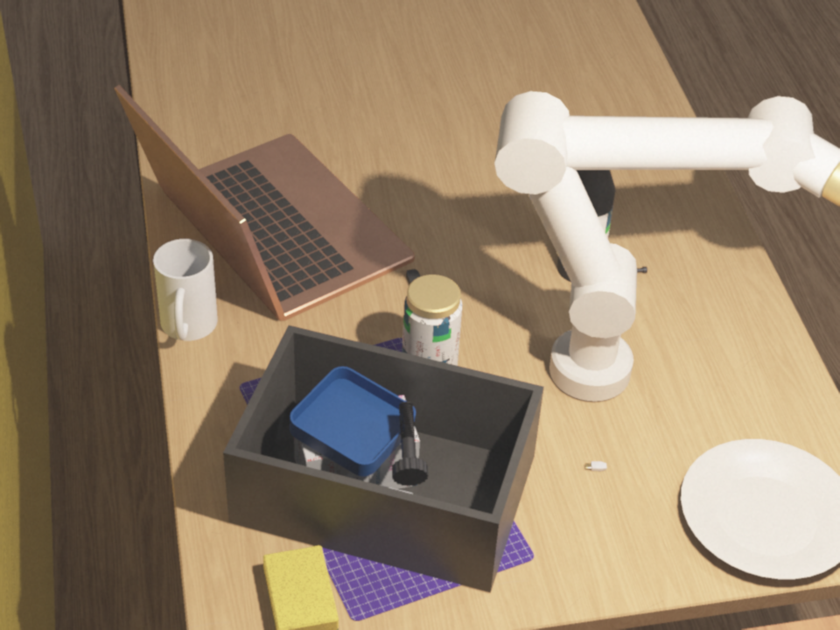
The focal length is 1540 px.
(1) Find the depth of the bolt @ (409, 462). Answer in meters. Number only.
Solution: 1.62
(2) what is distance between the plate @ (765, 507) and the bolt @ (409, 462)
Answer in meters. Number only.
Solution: 0.43
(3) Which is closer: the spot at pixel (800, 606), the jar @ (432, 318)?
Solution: jar @ (432, 318)
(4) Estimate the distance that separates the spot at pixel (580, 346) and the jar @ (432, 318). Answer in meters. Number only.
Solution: 0.19
